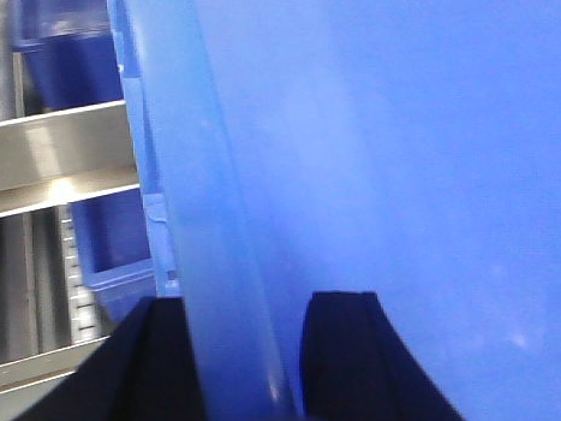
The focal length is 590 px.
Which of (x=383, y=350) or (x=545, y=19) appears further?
(x=545, y=19)

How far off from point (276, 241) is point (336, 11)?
0.146 m

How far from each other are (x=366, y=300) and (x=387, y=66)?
0.246 meters

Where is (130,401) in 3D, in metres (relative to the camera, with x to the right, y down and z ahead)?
(-0.022, 0.027, 0.087)

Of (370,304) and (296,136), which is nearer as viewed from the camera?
(370,304)

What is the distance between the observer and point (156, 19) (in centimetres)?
12.7

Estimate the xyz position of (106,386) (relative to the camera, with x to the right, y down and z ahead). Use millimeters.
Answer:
(-24, 25, 85)

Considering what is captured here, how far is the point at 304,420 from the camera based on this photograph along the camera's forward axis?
0.090m

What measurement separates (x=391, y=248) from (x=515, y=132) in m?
0.101

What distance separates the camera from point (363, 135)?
0.313 meters

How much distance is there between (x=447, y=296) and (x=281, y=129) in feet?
0.372

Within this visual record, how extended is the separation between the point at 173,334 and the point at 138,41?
6.3 centimetres

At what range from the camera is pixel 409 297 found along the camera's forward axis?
0.949ft

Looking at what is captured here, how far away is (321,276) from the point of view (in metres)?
0.278

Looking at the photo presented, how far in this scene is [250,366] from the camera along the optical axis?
9.4 centimetres

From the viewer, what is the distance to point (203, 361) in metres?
0.094

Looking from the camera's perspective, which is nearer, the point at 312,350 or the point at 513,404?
the point at 312,350

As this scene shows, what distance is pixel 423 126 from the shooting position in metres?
0.321

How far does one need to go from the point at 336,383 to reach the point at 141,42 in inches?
3.14

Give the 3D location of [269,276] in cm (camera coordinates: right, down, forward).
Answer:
(-0.5, 3.0, 27.4)

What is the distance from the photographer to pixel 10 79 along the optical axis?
0.435 m
